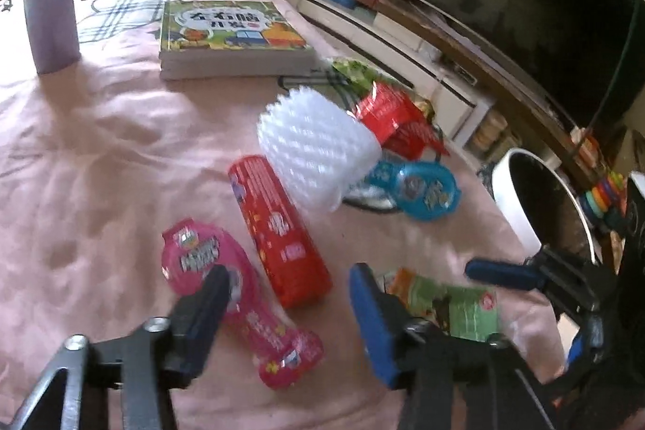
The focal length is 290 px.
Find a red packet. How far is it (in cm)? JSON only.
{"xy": [279, 228], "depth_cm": 14.8}
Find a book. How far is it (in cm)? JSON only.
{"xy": [231, 40], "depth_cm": 25.5}
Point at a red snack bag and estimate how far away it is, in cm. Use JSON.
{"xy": [394, 119], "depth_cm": 19.8}
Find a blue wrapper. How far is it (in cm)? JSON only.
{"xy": [417, 188], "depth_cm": 20.1}
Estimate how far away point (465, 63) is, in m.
0.822
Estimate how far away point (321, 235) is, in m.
0.182
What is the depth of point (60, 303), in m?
0.117
